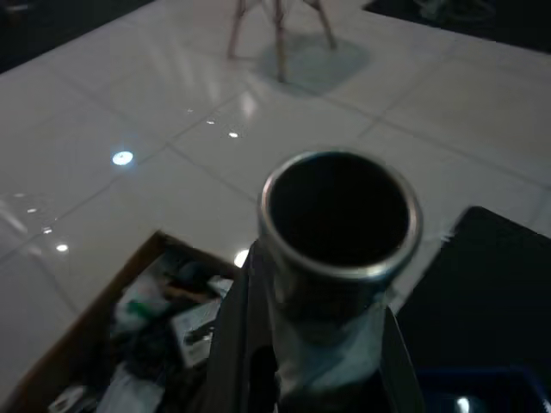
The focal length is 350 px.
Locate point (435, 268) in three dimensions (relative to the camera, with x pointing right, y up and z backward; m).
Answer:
(0.397, -0.149, -0.851)

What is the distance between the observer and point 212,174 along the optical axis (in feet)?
3.68

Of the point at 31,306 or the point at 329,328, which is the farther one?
the point at 31,306

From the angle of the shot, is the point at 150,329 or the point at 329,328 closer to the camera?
the point at 329,328

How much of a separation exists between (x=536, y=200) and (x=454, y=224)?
0.824 feet

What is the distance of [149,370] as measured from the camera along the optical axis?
2.088 feet

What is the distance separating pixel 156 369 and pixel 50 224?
2.209 feet

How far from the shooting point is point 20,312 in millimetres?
883

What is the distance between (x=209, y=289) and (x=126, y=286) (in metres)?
0.18

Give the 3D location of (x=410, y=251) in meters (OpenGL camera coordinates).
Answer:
(0.025, -0.008, -0.063)

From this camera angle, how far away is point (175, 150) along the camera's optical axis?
1.21 metres

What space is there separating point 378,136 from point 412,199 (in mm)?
1164

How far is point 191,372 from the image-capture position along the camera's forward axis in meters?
0.65

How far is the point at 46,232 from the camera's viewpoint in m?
1.04

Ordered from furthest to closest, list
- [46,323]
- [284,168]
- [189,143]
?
[189,143], [46,323], [284,168]

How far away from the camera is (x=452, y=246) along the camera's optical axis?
884 millimetres

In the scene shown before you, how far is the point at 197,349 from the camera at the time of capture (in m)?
0.67

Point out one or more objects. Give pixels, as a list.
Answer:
- silver tube [338,250]
